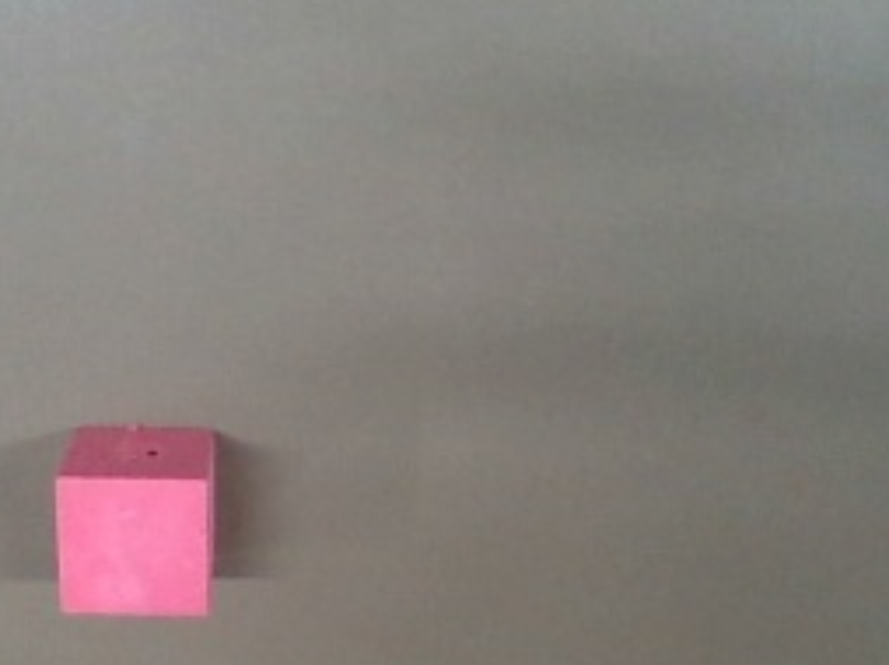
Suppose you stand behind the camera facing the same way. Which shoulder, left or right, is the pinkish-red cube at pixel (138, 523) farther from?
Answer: right
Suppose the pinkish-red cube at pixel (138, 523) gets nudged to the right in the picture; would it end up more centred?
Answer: yes
